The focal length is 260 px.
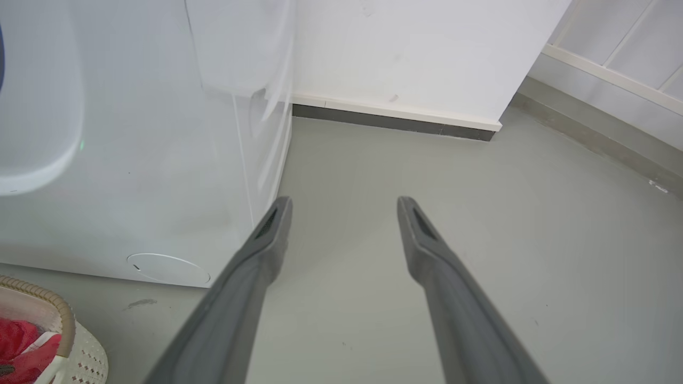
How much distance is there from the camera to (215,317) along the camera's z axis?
0.206ft

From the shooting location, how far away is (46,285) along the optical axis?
416 millimetres

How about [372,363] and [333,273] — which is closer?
[372,363]

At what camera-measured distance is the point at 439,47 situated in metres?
0.705

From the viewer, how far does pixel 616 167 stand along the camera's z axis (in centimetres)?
90.3

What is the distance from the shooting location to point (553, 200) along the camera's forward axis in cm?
73.8

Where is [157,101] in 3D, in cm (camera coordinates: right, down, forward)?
(-13.0, -6.2, 18.5)

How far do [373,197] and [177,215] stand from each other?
46.5 centimetres

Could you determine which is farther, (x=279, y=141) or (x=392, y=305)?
(x=279, y=141)

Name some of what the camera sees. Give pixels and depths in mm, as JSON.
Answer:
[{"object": "dark skirting", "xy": [394, 120], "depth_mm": 863}]

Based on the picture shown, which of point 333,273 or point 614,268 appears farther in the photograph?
point 614,268

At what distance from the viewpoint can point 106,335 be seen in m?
0.388

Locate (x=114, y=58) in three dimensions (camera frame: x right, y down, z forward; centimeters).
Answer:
(-14.4, -8.4, 16.2)

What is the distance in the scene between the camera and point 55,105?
208 millimetres

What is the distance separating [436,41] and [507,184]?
451 mm

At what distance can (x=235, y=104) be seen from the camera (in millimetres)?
258

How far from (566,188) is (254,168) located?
0.914m

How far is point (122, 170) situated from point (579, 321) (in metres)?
0.770
